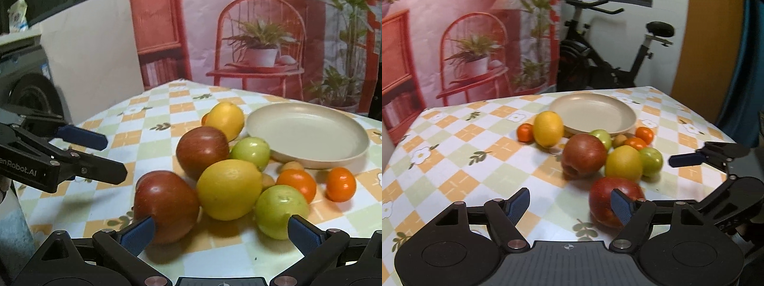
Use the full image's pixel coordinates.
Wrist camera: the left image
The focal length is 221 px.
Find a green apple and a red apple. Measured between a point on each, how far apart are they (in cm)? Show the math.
Green apple: at (280, 205), depth ~ 17.2 cm
Red apple: at (165, 204), depth ~ 16.2 cm
Gap across the image ~ 9.0 cm
Depth gap = 17.2 - 16.2 = 1.0 cm
Straight-line distance = sqrt(gap across the image**2 + depth gap**2) = sqrt(9.0**2 + 1.0**2) = 9.1 cm
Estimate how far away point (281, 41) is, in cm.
83.6
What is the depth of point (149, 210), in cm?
15.8
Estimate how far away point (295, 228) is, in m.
0.119
